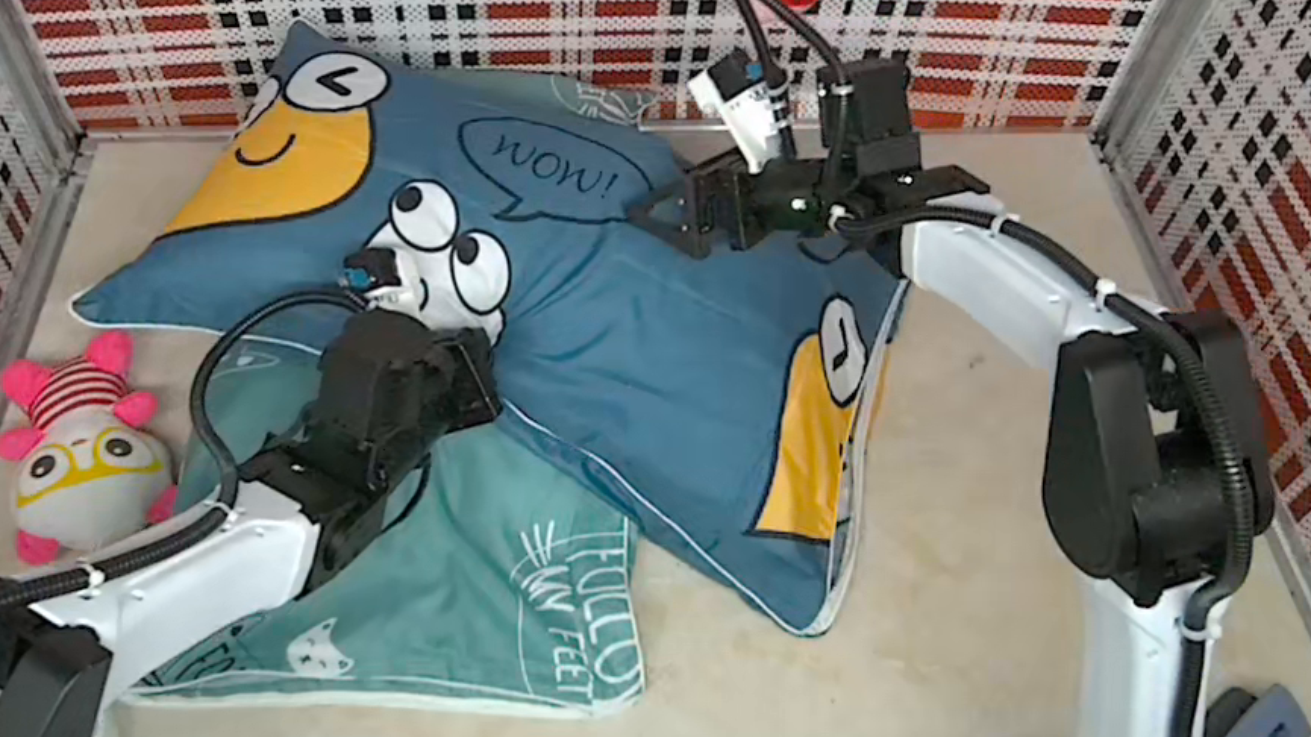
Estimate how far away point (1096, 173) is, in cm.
120.9
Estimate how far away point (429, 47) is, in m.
1.22
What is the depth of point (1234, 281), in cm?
107.3
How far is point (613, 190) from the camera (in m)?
0.92
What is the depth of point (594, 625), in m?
0.83
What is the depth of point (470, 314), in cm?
87.1
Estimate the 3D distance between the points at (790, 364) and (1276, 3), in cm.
57.8
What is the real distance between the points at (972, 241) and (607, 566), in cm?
38.7
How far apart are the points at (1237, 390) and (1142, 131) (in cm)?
76.0
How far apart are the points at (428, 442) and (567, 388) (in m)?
0.15
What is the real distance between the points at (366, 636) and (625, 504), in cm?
22.7
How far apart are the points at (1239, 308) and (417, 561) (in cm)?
81.5
